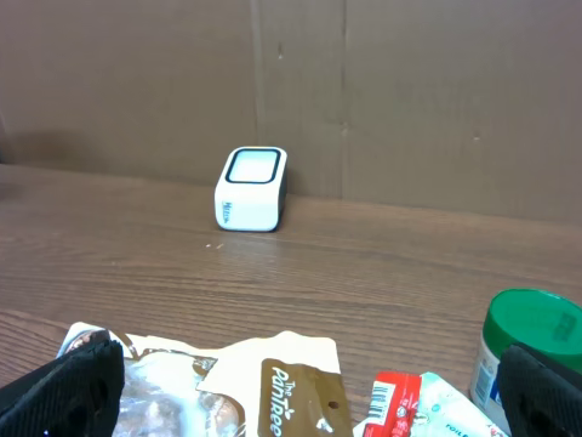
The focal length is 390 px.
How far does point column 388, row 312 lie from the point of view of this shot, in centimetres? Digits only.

38.4

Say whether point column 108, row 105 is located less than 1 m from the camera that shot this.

yes

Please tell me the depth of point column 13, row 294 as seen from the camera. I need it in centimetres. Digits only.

44.6

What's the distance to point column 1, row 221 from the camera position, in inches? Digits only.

24.6

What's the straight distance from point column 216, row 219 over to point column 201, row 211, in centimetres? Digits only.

7.7

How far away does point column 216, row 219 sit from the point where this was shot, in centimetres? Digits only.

55.8

